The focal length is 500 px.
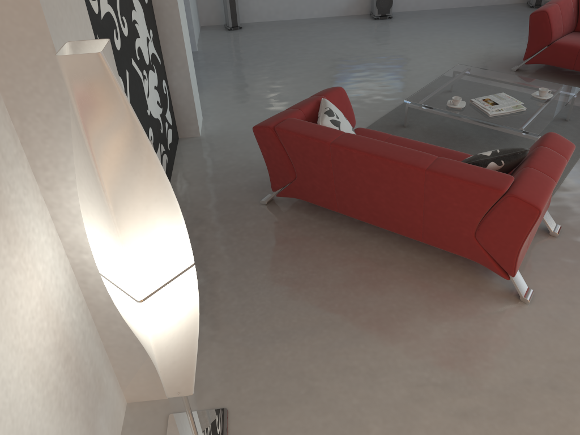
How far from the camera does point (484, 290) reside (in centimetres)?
295

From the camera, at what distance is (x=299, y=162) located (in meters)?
3.23

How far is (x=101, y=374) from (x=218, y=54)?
5261mm

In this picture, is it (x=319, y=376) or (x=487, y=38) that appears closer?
(x=319, y=376)

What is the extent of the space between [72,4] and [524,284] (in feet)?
8.69

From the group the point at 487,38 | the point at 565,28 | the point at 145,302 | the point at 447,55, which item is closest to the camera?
the point at 145,302

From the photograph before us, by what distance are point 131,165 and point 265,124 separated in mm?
1929

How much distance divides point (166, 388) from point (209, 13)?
681 centimetres

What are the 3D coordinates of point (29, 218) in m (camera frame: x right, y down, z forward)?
(-0.84, 0.00, 1.62)

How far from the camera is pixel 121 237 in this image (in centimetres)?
140

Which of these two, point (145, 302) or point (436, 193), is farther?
point (436, 193)

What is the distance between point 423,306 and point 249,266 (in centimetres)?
110

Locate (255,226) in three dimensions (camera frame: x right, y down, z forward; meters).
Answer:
(-0.25, 0.07, 3.55)

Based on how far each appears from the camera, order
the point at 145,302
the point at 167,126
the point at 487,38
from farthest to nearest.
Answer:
the point at 487,38
the point at 167,126
the point at 145,302

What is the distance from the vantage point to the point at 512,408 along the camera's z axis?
7.68 feet

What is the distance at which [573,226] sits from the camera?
3.39 m

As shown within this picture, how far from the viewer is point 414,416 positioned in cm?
233

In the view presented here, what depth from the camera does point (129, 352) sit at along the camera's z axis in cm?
224

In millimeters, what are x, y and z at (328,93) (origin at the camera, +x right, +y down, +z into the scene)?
(278, -905, 3658)

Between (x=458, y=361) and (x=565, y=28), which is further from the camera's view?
(x=565, y=28)

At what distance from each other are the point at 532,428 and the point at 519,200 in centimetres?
105

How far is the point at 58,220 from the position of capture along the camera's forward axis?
5.89 ft

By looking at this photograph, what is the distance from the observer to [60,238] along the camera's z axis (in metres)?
1.84
